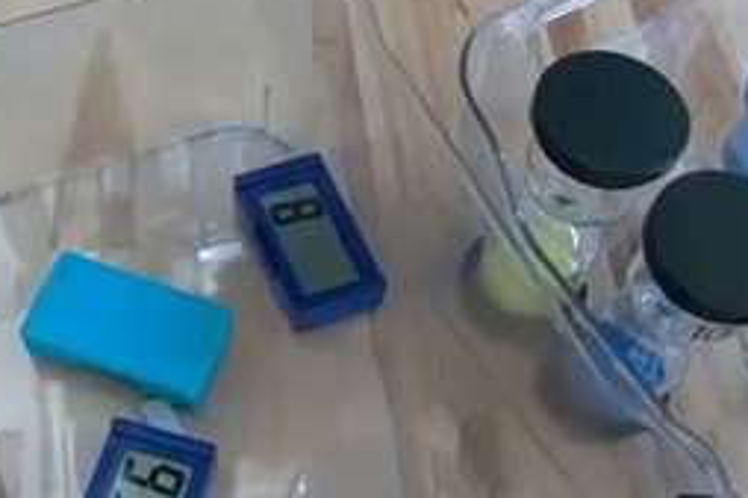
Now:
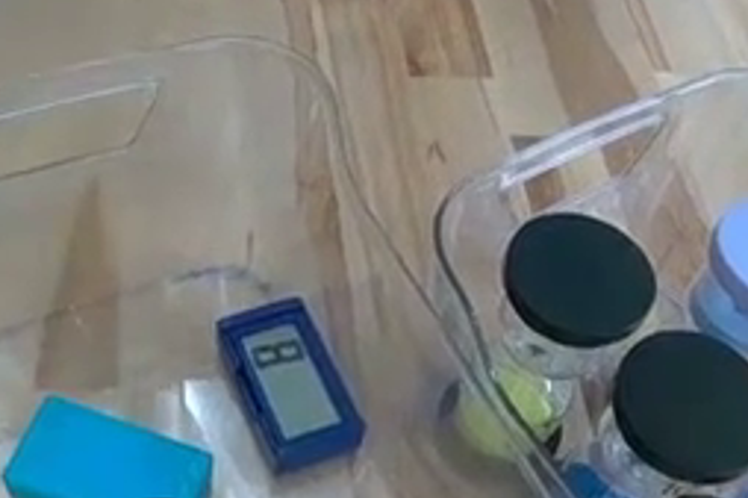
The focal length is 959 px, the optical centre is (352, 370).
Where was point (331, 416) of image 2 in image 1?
[351, 274]
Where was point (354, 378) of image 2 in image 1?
[375, 236]
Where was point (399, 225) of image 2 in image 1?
[420, 77]
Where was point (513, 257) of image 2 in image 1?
[542, 93]
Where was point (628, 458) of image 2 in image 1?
[658, 307]
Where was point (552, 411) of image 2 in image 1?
[577, 266]
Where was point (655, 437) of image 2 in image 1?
[688, 278]
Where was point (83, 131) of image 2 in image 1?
out of view
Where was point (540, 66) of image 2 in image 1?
out of view
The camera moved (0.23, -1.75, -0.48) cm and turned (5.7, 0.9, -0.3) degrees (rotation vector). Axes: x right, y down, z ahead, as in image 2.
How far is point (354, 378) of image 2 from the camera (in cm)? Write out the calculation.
In image 1: (375, 236)
Lens distortion: small
Corrected for the turn = (375, 236) rotated by (-5.7, -0.9, 0.3) degrees = (360, 332)
Parallax in y = 332 - 378 = -46 px
Pixels from centre = 332 - 370 = -38 px
Depth = (focal length * move down - pixels from centre * move ahead) / parallax = (959 * (-1.75) - (-38) * (-0.48)) / (-46) = (-1678.25 - 18.24) / (-46) = -1696.49 / (-46) = 36.9 cm
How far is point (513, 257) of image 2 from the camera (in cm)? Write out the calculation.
In image 1: (542, 93)
Lens distortion: small
Corrected for the turn = (542, 93) rotated by (-5.7, -0.9, 0.3) degrees = (523, 195)
Parallax in y = 195 - 257 = -62 px
Pixels from centre = 195 - 370 = -175 px
Depth = (focal length * move down - pixels from centre * move ahead) / parallax = (959 * (-1.75) - (-175) * (-0.48)) / (-62) = (-1678.25 - 84) / (-62) = -1762.25 / (-62) = 28.4 cm
